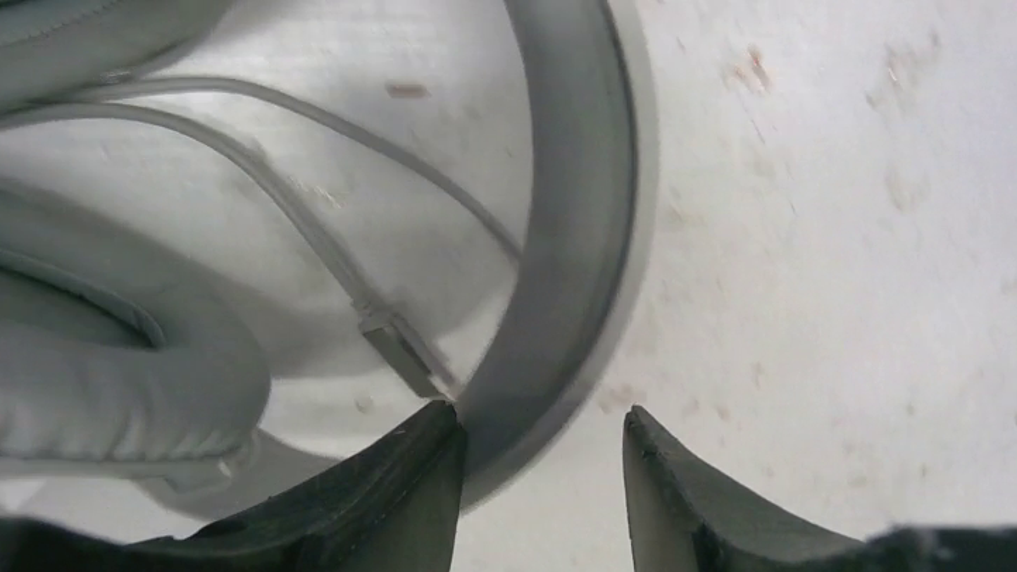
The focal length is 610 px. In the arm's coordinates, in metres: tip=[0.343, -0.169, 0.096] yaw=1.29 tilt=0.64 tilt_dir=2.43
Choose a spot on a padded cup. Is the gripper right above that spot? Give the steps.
Padded cup: pixel (92, 381)
Going straight down, the gripper lands at: (479, 322)
Offset right in the picture: about -0.101 m
Offset up in the picture: about 0.010 m, ignoring height (the point only appears below the landing spot because of the viewpoint)
Picture right, in the arm's axes = (cos(yaw), sin(yaw)) = (cos(1.29), sin(1.29)) = (0.277, 0.961)
Picture up, in the arm's axes = (-sin(yaw), cos(yaw)) = (-0.961, 0.277)
Move = offset right * picture right + offset up * picture up = -0.101 * (0.277, 0.961) + 0.010 * (-0.961, 0.277) = (-0.038, -0.094) m
Goal = tip + move = (0.343, -0.169) + (-0.038, -0.094) = (0.305, -0.263) m
Distance to move = sqrt((-0.038)^2 + (-0.094)^2) = 0.101 m
Lined up (within 0.02 m)? 0.101 >= 0.02, so no
